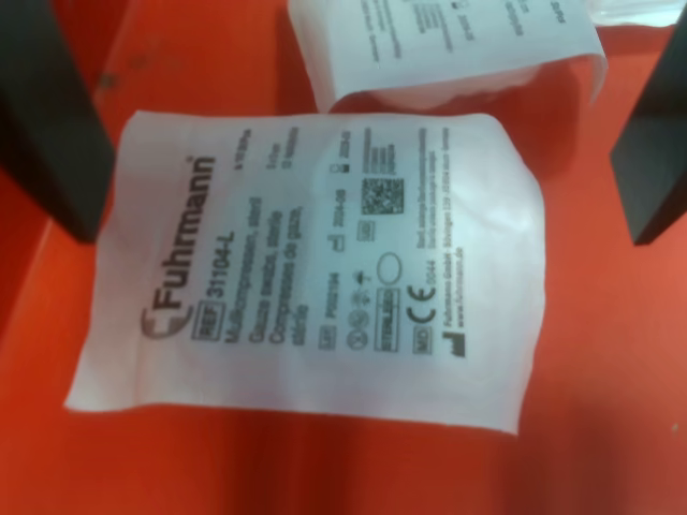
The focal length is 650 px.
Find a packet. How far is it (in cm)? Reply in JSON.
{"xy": [335, 265], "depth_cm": 12.2}
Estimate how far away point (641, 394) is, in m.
0.134
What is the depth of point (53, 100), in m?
0.088
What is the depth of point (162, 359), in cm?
11.5
